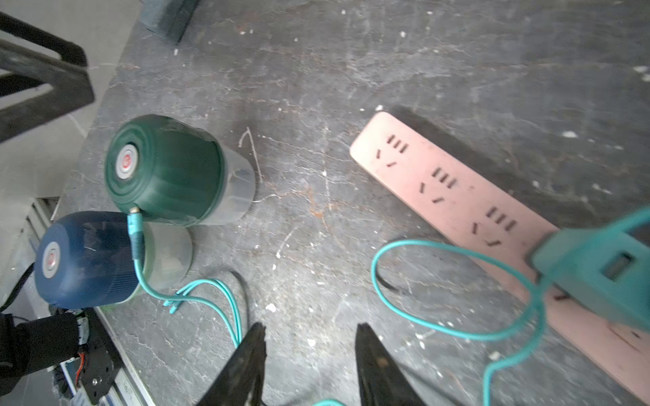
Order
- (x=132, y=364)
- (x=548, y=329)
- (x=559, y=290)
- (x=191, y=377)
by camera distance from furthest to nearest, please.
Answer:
(x=132, y=364) > (x=191, y=377) > (x=548, y=329) > (x=559, y=290)

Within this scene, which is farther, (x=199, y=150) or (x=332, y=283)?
(x=332, y=283)

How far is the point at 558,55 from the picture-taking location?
0.172m

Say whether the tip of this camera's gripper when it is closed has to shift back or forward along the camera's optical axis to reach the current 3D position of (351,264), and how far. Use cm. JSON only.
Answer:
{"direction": "forward", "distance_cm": 11.7}

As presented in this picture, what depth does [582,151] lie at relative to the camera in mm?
161

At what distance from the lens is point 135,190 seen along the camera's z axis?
0.166 meters

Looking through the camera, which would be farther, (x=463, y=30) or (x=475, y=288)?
(x=463, y=30)

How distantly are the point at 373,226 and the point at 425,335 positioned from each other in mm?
91

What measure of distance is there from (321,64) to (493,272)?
0.237 m

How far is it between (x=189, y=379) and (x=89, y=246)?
0.181 m

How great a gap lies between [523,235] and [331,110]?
185mm

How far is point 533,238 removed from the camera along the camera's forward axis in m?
0.144

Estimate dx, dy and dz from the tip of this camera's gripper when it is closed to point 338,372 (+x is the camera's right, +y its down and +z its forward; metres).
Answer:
(0.023, 0.092, 0.111)

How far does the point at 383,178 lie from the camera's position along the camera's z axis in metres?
0.184

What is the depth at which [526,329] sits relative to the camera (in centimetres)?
16.1

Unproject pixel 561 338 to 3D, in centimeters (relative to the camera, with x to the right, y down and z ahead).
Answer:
(16.8, 8.5, 15.4)

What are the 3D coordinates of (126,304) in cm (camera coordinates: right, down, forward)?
(-26.7, 13.5, 32.6)

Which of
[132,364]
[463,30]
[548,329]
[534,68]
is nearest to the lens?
[548,329]

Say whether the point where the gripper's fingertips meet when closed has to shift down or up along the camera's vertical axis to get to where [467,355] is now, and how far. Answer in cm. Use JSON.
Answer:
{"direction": "down", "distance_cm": 5.7}

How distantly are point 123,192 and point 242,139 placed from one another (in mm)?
139

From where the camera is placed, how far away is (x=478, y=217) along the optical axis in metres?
0.156

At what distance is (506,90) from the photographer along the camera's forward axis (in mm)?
182

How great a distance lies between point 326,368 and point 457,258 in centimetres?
14.8

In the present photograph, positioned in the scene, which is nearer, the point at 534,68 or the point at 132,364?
the point at 534,68

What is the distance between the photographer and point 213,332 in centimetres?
26.3

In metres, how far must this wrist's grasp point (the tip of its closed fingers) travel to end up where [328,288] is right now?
0.126

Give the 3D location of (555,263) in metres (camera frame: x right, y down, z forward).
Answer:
(0.135, 0.031, 0.127)
